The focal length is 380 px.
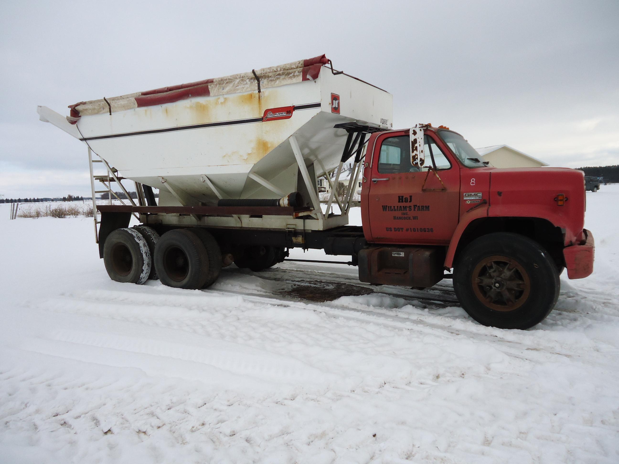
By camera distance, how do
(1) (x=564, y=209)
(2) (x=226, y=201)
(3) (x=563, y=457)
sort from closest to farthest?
(3) (x=563, y=457) < (1) (x=564, y=209) < (2) (x=226, y=201)

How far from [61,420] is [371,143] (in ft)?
15.2

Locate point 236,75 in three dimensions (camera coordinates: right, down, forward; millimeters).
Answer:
(-1133, -2422, 5871)

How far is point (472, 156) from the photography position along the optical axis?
203 inches

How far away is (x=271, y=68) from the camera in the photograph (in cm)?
559

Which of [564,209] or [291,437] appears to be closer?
[291,437]

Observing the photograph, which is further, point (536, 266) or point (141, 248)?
point (141, 248)

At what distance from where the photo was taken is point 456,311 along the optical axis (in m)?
5.18

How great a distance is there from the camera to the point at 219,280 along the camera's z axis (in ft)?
24.5

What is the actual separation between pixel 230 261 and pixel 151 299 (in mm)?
1640

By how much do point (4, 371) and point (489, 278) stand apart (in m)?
5.32

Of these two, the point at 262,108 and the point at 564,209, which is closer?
the point at 564,209

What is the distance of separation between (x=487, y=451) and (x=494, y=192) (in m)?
2.98

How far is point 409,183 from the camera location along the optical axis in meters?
5.07

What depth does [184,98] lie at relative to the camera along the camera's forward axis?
6383 mm

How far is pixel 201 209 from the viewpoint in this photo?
6.70 meters

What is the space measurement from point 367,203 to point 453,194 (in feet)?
3.84

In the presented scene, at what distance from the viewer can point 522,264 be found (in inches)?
171

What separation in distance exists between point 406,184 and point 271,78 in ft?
8.36

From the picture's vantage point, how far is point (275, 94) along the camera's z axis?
5.63 meters

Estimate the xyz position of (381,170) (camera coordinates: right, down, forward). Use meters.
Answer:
(1.01, -0.87, 5.31)

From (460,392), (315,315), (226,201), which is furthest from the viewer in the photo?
(226,201)

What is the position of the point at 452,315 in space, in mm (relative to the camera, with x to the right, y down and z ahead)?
(1907, 1112, 5055)
